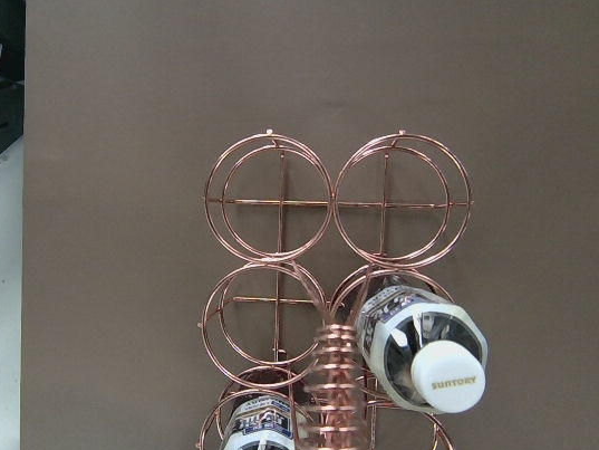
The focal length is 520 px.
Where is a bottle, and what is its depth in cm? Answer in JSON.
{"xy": [448, 348], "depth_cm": 26.5}
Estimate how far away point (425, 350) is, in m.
0.271
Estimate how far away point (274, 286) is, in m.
0.470
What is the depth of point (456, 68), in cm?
43.4
